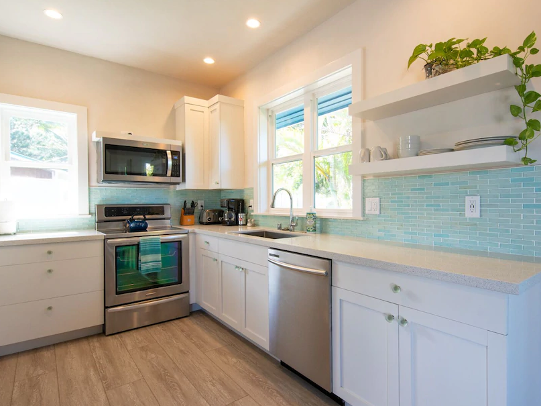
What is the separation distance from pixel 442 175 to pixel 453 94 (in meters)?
0.44

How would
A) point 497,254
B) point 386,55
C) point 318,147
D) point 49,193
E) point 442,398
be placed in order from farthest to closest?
point 49,193, point 318,147, point 386,55, point 497,254, point 442,398

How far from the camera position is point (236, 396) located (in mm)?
1832

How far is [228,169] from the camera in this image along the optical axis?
11.7 ft

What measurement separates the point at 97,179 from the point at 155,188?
598 mm

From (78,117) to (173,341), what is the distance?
237 cm

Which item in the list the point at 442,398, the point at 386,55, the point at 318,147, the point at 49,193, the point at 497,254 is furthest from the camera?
the point at 49,193

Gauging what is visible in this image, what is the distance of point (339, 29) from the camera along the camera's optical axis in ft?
7.91

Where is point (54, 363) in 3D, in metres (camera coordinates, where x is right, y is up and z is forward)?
(-1.54, -1.15, 2.35)

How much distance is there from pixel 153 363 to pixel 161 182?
184 cm

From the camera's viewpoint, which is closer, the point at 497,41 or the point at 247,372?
the point at 497,41

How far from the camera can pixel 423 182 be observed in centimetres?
184

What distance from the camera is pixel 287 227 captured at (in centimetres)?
291

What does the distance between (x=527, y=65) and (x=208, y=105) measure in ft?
9.95

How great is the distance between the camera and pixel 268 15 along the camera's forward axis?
2507mm

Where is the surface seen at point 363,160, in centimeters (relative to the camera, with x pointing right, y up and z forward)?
(63, 29, 203)

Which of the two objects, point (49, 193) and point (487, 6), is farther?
point (49, 193)

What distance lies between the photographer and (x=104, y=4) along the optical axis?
96.5 inches

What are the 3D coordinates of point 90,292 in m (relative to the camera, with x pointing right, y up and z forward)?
(-1.53, -0.77, 2.80)

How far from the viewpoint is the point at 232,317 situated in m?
2.63

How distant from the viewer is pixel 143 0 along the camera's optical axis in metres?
2.38

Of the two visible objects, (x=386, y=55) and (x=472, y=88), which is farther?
(x=386, y=55)

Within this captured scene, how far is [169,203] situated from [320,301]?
2562 mm
